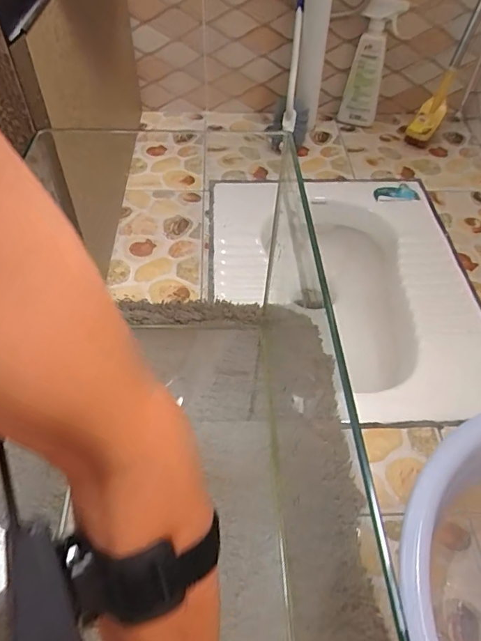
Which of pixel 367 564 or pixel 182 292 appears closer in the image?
pixel 367 564

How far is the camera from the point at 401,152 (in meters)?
0.985

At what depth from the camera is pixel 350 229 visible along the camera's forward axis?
2.914 feet

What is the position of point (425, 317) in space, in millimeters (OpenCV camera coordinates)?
(287, -5, 720)

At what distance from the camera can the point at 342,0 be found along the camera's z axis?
2.981 ft

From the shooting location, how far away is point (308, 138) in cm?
100.8

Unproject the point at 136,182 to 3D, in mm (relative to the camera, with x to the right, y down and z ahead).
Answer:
(-201, -268, 889)

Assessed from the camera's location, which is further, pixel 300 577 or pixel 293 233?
pixel 293 233

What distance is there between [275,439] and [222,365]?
4.94 inches

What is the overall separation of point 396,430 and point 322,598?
0.713ft

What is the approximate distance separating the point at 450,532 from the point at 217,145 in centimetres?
83.2

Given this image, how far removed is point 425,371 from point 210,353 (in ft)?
0.989

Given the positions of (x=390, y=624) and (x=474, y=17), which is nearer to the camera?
(x=390, y=624)

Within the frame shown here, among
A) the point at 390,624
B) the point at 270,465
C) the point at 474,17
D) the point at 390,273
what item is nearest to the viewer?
the point at 390,624

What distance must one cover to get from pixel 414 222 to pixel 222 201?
13.96 inches

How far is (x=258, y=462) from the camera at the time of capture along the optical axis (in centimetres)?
54.2

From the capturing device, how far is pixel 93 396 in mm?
198

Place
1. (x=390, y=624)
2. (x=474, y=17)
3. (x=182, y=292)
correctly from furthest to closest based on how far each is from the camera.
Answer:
(x=474, y=17), (x=182, y=292), (x=390, y=624)

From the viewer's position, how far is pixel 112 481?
0.220m

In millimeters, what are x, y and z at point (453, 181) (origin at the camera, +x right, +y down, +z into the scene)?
(420, -274, 912)

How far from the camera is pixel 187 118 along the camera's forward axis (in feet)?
3.578

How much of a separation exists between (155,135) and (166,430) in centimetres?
88.7

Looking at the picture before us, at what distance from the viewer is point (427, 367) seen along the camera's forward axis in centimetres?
65.9
